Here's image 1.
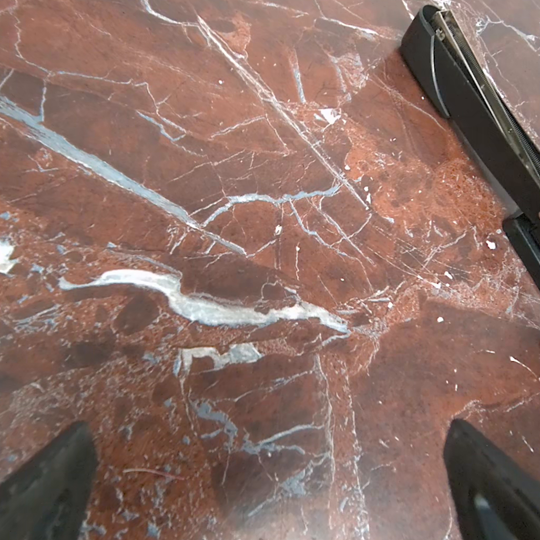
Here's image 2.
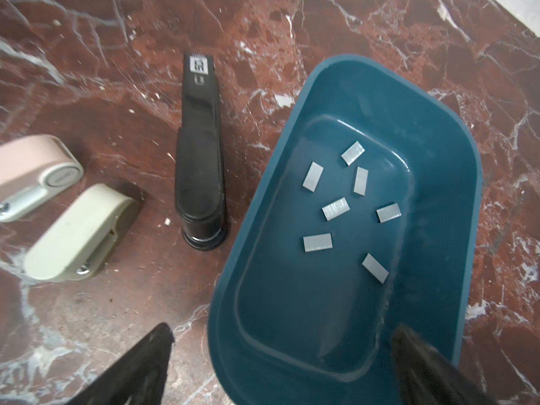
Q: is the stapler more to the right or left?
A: Left
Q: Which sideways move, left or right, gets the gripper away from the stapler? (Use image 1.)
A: Left
